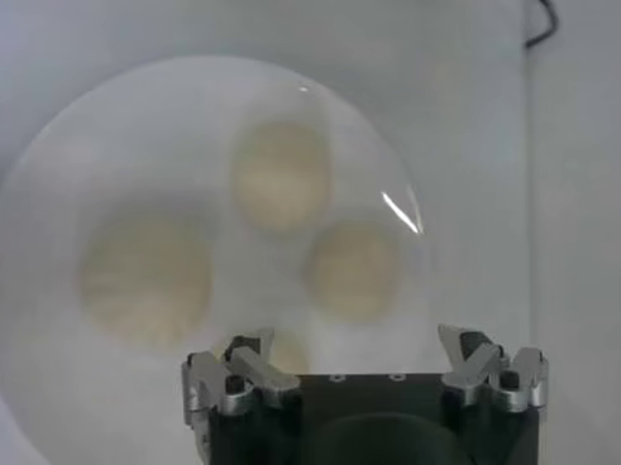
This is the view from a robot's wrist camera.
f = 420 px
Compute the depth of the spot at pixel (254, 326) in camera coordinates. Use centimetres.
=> Around 32 centimetres.
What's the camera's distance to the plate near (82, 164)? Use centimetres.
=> Around 27 centimetres.
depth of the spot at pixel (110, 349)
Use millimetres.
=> Around 278 millimetres.
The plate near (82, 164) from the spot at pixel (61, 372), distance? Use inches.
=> Around 5 inches.
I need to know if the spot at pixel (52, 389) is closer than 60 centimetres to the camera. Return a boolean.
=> True
